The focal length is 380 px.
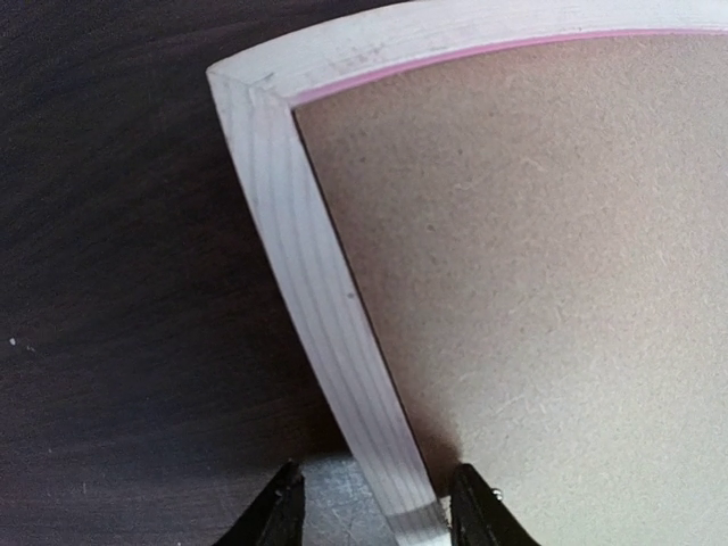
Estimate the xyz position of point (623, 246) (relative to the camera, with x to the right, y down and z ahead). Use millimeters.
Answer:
(68, -10, 88)

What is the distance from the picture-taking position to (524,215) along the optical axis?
85 millimetres

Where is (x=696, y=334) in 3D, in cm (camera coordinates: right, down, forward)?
(10.7, 1.7, 9.5)

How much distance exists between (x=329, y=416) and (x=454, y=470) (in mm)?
37

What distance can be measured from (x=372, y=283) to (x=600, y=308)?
0.06 m

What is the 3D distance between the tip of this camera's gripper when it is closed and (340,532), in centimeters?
3.1

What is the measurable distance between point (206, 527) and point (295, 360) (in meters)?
0.07

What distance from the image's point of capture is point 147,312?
9.1cm

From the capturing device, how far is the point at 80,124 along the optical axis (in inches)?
3.19

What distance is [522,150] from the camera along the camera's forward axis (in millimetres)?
82

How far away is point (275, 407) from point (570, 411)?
8.2 cm

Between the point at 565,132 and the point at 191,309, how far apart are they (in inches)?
4.14

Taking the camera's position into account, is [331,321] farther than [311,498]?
No

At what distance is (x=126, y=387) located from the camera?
93 mm

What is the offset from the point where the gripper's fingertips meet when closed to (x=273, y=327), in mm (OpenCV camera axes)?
(-26, -42, 1)

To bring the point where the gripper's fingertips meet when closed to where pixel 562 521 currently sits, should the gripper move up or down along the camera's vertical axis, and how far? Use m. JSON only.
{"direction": "down", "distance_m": 0.027}

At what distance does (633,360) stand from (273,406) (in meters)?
0.10

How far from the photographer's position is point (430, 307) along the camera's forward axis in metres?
0.09

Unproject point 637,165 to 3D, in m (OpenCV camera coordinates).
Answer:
(0.073, -0.033, 0.085)

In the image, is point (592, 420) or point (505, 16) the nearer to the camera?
point (505, 16)

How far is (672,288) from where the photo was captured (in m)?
0.09

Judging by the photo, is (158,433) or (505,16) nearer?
(505,16)

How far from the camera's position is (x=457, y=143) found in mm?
81

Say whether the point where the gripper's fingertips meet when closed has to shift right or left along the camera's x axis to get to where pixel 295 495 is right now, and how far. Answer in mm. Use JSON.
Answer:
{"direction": "left", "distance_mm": 20}

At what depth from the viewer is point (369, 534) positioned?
10.6 centimetres
